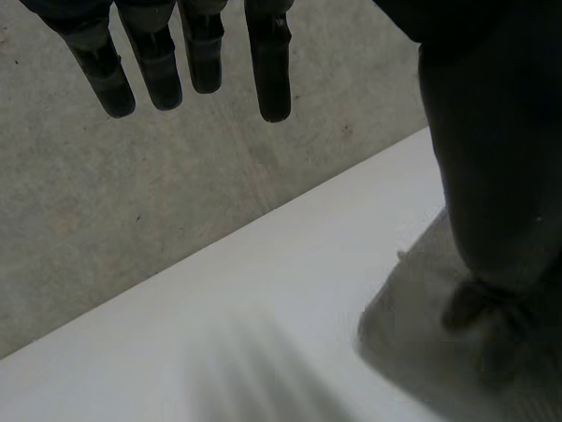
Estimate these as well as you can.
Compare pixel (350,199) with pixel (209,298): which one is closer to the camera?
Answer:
pixel (209,298)
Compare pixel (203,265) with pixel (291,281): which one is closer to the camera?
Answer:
pixel (291,281)
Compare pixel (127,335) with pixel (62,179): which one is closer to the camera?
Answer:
pixel (127,335)
